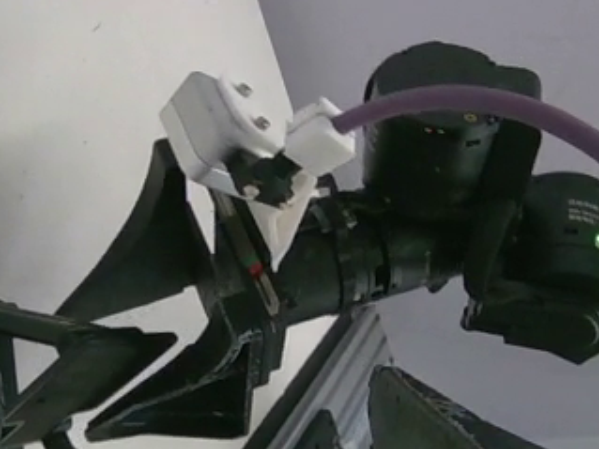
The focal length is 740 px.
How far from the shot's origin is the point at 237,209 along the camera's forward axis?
0.318 metres

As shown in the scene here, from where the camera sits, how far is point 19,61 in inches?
17.60

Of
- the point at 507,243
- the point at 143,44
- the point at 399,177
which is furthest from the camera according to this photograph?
the point at 143,44

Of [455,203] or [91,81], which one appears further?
[91,81]

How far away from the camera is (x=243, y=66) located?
719mm

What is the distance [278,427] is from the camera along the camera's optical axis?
0.655 metres

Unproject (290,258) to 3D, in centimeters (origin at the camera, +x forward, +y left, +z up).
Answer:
(32.9, 0.5, -1.5)

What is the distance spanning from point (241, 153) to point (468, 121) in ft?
0.292

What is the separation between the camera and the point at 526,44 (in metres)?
0.753

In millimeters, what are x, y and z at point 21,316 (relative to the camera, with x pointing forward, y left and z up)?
(330, 130, -43)

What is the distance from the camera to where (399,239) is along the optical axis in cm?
34.5

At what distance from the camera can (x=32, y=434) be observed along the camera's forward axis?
1.077 feet

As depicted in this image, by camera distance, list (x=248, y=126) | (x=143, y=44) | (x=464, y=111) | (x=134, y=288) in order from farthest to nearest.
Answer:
(x=143, y=44) > (x=134, y=288) > (x=464, y=111) > (x=248, y=126)

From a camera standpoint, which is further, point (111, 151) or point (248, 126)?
point (111, 151)

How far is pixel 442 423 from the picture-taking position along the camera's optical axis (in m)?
0.110

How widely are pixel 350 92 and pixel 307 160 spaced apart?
0.557m

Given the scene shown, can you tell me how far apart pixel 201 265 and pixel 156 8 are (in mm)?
308

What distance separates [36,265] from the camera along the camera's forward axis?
1.394 feet

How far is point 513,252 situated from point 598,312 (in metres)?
0.043

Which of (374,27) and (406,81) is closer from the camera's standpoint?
(406,81)

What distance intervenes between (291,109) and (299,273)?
1.634 feet

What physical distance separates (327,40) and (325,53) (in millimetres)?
14

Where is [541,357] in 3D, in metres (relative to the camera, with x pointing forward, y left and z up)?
(0.863, -0.270, -0.152)
